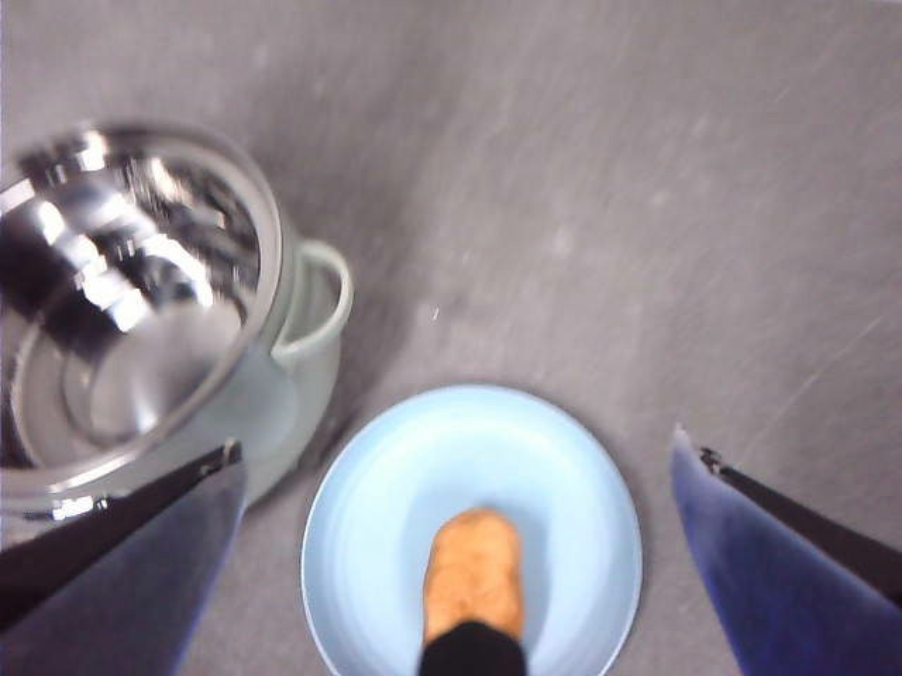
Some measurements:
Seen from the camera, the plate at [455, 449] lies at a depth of 0.392 metres.
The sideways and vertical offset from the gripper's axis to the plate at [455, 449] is 0.003 metres to the left and 0.136 metres down.
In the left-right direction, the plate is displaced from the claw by 0.003 metres to the left.
